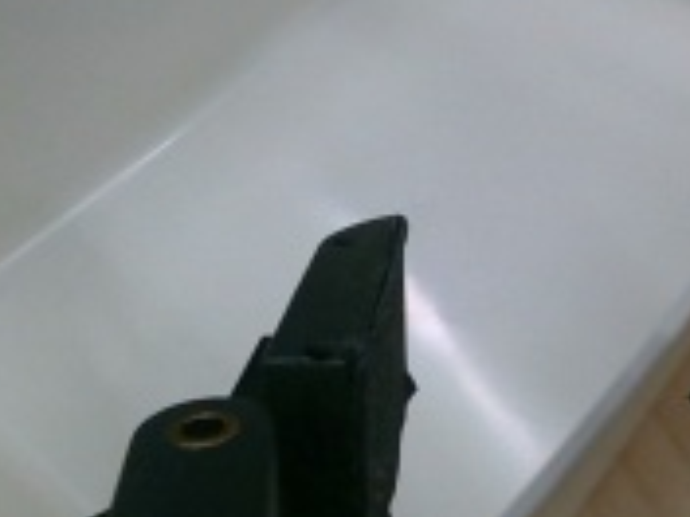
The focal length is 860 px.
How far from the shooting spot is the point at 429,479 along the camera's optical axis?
213mm

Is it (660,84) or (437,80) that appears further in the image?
(437,80)

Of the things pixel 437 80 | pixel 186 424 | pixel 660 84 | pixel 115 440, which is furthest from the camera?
pixel 437 80

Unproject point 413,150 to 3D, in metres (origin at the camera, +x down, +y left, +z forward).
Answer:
(-0.035, -0.023, 0.275)

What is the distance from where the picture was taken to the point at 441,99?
285mm

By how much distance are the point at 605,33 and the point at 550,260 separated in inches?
3.90

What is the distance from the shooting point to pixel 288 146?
0.939 feet

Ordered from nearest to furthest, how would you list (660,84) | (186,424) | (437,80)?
(186,424), (660,84), (437,80)

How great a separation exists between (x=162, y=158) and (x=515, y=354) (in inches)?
5.47

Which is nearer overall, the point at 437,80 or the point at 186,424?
the point at 186,424

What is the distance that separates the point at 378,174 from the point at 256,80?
6.6 centimetres

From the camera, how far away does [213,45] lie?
0.30 m

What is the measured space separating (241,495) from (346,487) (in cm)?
1.5

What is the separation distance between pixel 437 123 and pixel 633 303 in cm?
9.1

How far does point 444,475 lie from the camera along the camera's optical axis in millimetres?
213

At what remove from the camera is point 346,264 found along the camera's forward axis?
0.09m

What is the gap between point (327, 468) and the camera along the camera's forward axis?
7.6 cm

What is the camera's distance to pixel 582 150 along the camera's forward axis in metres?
0.26

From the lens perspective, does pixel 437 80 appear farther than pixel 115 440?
Yes

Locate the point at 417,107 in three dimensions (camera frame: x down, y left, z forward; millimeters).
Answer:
(-51, -25, 285)

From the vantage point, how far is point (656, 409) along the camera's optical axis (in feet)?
0.69

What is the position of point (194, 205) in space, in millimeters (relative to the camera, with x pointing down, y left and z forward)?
(-17, 46, 280)

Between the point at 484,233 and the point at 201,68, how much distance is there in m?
0.12
